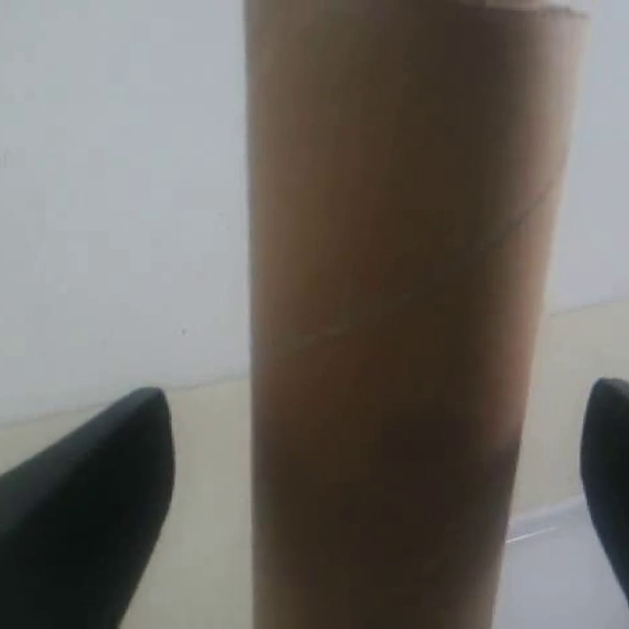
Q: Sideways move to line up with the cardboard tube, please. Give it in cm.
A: 0.5 cm to the right, approximately.
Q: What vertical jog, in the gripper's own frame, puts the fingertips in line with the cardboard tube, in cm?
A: A correction of 2.3 cm up.
